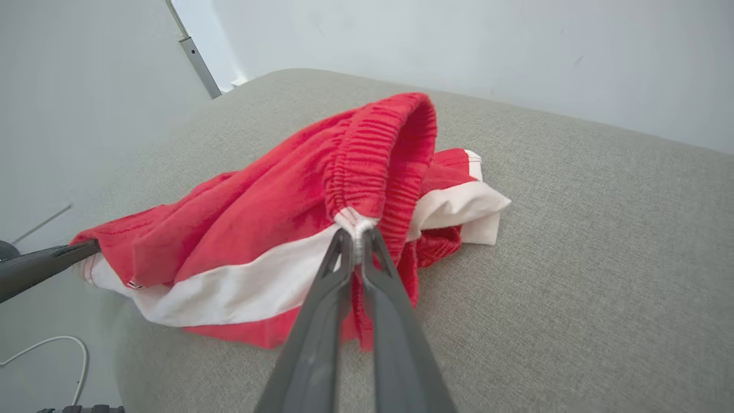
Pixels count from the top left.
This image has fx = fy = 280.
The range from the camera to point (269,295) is 162 mm.
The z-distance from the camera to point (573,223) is 199 mm.
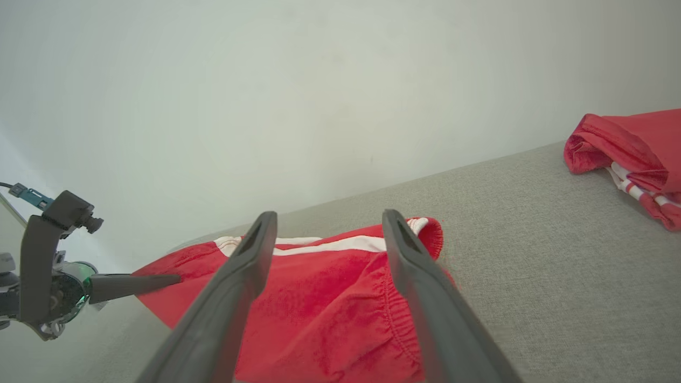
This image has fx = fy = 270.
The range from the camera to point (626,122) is 279 mm.
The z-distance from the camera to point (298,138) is 653 mm.
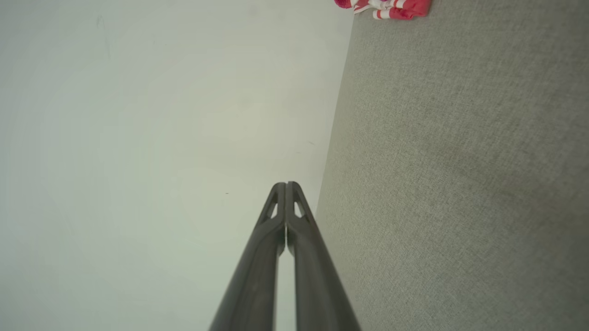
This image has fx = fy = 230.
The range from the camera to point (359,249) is 299 mm.
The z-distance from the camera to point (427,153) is 187 mm.
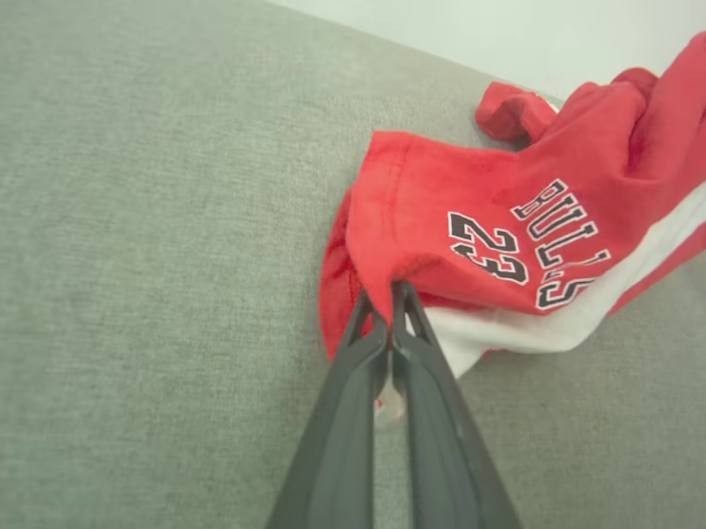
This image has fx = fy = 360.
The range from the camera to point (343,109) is 230 mm.
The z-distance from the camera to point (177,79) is 204 mm.
